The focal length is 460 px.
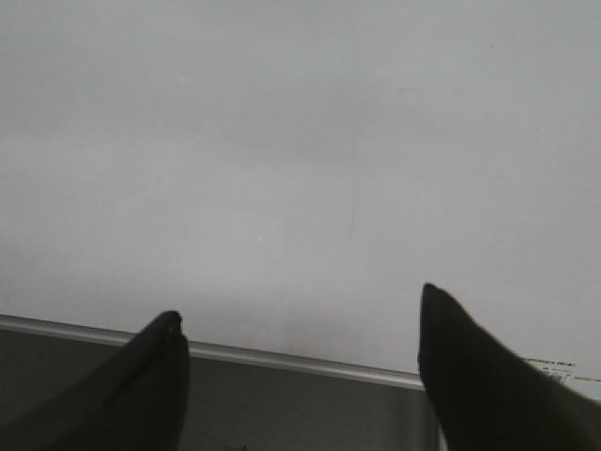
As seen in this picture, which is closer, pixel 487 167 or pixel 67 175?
pixel 487 167

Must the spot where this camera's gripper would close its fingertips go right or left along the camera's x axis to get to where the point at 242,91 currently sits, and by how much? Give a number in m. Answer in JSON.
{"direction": "left", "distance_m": 0.039}

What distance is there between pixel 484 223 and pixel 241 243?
0.599ft

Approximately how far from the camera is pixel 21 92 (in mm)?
318

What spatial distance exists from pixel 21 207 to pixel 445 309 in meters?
0.361

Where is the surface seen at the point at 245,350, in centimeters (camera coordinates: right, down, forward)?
(-4.8, 12.4, 42.4)

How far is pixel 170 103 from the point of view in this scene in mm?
313

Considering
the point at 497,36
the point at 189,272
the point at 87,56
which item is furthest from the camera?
the point at 189,272

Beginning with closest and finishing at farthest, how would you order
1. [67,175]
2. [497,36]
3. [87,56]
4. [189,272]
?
1. [497,36]
2. [87,56]
3. [67,175]
4. [189,272]

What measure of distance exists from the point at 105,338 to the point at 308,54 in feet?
1.016

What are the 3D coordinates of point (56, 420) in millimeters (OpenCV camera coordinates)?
(-36, 30, 69)

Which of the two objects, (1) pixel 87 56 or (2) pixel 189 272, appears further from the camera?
(2) pixel 189 272

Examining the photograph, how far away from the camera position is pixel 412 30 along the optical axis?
10.88 inches

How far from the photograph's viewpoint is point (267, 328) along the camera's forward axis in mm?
409

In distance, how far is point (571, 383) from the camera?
1.348 feet

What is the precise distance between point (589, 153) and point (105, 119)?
0.324 metres

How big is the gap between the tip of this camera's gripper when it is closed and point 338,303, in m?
0.276

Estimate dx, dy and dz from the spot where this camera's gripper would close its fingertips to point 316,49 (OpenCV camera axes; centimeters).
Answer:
(0.9, -13.4, 17.0)

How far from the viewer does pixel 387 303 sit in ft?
1.255

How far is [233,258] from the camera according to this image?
37.5cm

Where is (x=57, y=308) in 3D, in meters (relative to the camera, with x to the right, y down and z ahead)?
(-0.215, 0.084, 0.418)

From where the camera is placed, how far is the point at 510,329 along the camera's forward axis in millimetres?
384

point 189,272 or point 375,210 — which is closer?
point 375,210

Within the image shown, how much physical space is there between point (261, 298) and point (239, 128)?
15.0 centimetres

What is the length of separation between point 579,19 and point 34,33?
330 millimetres

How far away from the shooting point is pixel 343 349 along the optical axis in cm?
41.1

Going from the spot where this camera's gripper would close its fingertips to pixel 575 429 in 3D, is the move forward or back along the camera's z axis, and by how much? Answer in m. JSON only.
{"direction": "back", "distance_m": 0.054}
